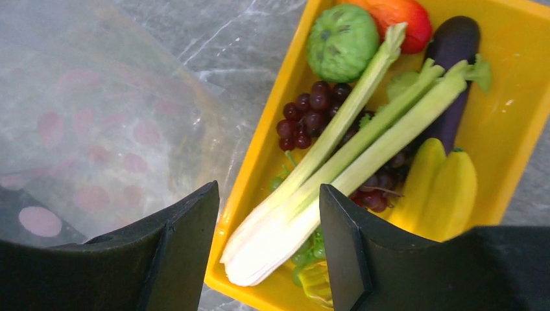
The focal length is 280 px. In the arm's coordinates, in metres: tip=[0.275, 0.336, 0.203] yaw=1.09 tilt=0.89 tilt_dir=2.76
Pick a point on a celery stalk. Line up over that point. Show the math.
Celery stalk: at (388, 52)
Where the gripper would land: (290, 175)
Gap right in the image: about 0.088 m
Gap up in the image: about 0.109 m
Image right, in the arm's axes = (cos(yaw), sin(yaw)) = (cos(1.09), sin(1.09)) = (0.462, 0.887)
Image up, in the arm's axes = (-sin(yaw), cos(yaw)) = (-0.887, 0.462)
Move = gap right * image right + gap up * image up = 0.088 * (0.462, 0.887) + 0.109 * (-0.887, 0.462) = (-0.056, 0.128) m
New position = tip + move = (0.275, 0.336) + (-0.056, 0.128) = (0.219, 0.464) m
Length of the move = sqrt((-0.056)^2 + 0.128^2) = 0.140 m
Already lined up (within 0.02 m)? 0.140 >= 0.02, so no
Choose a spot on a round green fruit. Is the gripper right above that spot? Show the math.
Round green fruit: at (344, 39)
Where the gripper would land: (290, 175)
Gap right in the image: about 0.049 m
Gap up in the image: about 0.119 m
Image right, in the arm's axes = (cos(yaw), sin(yaw)) = (cos(1.09), sin(1.09)) = (0.462, 0.887)
Image up, in the arm's axes = (-sin(yaw), cos(yaw)) = (-0.887, 0.462)
Move = gap right * image right + gap up * image up = 0.049 * (0.462, 0.887) + 0.119 * (-0.887, 0.462) = (-0.083, 0.098) m
New position = tip + move = (0.275, 0.336) + (-0.083, 0.098) = (0.192, 0.434) m
Length of the move = sqrt((-0.083)^2 + 0.098^2) = 0.128 m
Lined up (within 0.02 m)? 0.128 >= 0.02, so no
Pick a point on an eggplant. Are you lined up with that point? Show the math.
Eggplant: at (453, 46)
Where the gripper would land: (290, 175)
Gap right in the image: about 0.158 m
Gap up in the image: about 0.124 m
Image right, in the arm's axes = (cos(yaw), sin(yaw)) = (cos(1.09), sin(1.09)) = (0.462, 0.887)
Image up, in the arm's axes = (-sin(yaw), cos(yaw)) = (-0.887, 0.462)
Move = gap right * image right + gap up * image up = 0.158 * (0.462, 0.887) + 0.124 * (-0.887, 0.462) = (-0.037, 0.197) m
New position = tip + move = (0.275, 0.336) + (-0.037, 0.197) = (0.238, 0.533) m
Length of the move = sqrt((-0.037)^2 + 0.197^2) = 0.200 m
Lined up (within 0.02 m)? 0.200 >= 0.02, so no
